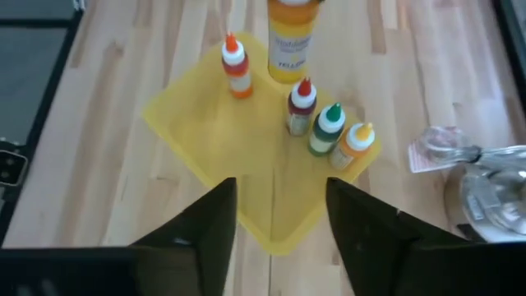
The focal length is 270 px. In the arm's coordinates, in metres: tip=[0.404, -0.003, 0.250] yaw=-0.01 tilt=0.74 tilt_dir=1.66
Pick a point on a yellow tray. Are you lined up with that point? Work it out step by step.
Yellow tray: pixel (225, 132)
Going straight down, the gripper lands at: (288, 233)
Error right in the image ≈ -0.088 m
Error up in the image ≈ 0.142 m
Image right, in the arm's axes = (cos(yaw), sin(yaw)) = (cos(-0.01), sin(-0.01)) = (1.000, -0.010)
Image up, in the arm's axes = (-sin(yaw), cos(yaw)) = (0.010, 1.000)
Move = error right * image right + error up * image up = -0.088 * (1.000, -0.010) + 0.142 * (0.010, 1.000) = (-0.087, 0.143) m
Target = tip + move = (0.404, -0.003) + (-0.087, 0.143) = (0.317, 0.140) m
Distance to move = sqrt((-0.087)^2 + 0.143^2) = 0.167 m
Lined up (within 0.02 m)? 0.167 >= 0.02, so no
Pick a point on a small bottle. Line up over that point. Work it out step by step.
Small bottle: pixel (234, 54)
Going straight down, the gripper lands at: (288, 233)
Error right in the image ≈ -0.059 m
Error up in the image ≈ 0.202 m
Image right, in the arm's axes = (cos(yaw), sin(yaw)) = (cos(-0.01), sin(-0.01)) = (1.000, -0.010)
Image up, in the arm's axes = (-sin(yaw), cos(yaw)) = (0.010, 1.000)
Move = error right * image right + error up * image up = -0.059 * (1.000, -0.010) + 0.202 * (0.010, 1.000) = (-0.057, 0.203) m
Target = tip + move = (0.404, -0.003) + (-0.057, 0.203) = (0.347, 0.200) m
Distance to move = sqrt((-0.057)^2 + 0.203^2) = 0.211 m
Lined up to begin with (within 0.02 m)? 0.211 >= 0.02, so no
